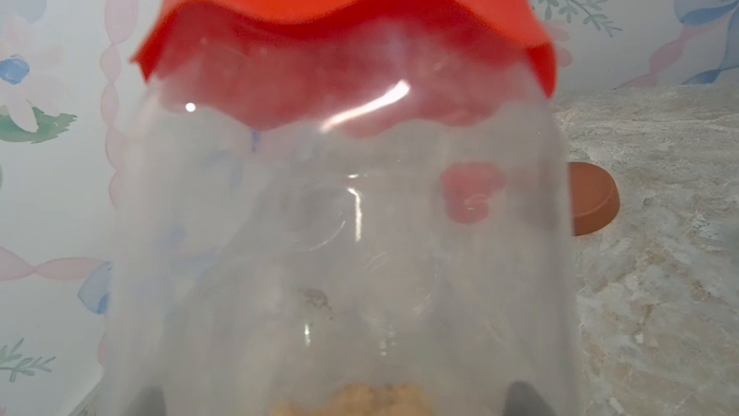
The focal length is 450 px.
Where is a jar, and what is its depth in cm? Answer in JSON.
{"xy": [341, 385], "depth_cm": 5.1}
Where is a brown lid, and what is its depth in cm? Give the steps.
Position in the image: (593, 188)
Edge pixels: (592, 164), (598, 229)
Apparent size = sqrt((598 - 592)**2 + (229 - 164)**2) = 65 px
Physical size ~ 6.5 cm
Depth = focal length * physical size / apparent size = 450 * 6.5 / 65 = 45.0 cm
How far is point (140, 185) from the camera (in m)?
0.071
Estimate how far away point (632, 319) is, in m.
0.343
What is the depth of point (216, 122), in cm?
6.7
